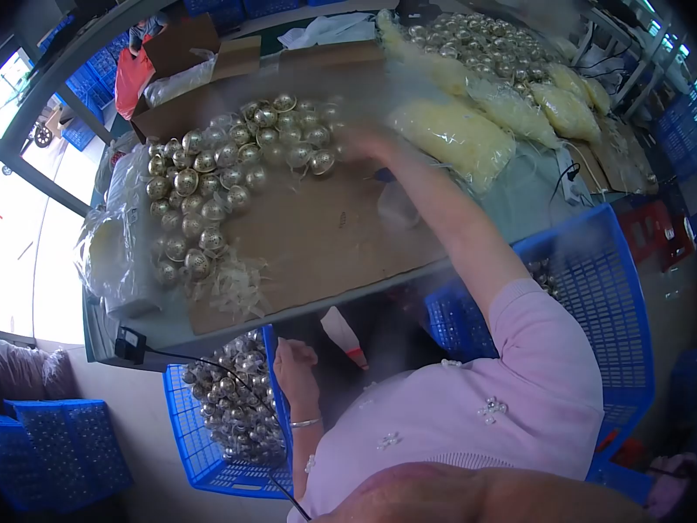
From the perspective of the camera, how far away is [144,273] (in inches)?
17.06

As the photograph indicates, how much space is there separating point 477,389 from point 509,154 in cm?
57.5

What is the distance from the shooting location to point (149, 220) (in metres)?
0.480

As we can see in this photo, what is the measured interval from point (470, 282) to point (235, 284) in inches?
15.56

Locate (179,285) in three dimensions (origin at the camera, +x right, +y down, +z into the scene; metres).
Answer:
(-0.358, 0.051, 0.484)

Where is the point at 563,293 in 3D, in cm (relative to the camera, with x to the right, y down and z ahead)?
(78.0, 11.6, 73.3)

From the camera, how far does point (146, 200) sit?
1.532 ft

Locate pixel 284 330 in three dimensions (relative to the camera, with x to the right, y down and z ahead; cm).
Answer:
(-16.7, 17.9, 67.0)

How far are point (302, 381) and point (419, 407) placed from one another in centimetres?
22.2

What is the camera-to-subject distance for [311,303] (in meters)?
0.491

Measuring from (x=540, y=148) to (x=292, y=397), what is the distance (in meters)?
0.848

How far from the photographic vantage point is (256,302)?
47.2cm

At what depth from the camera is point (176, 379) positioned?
81.1 centimetres

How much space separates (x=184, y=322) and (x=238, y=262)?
0.179m

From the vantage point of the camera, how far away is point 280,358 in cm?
41.9

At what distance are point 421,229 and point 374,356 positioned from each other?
0.333m

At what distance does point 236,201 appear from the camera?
48.4 centimetres

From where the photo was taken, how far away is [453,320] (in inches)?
34.09
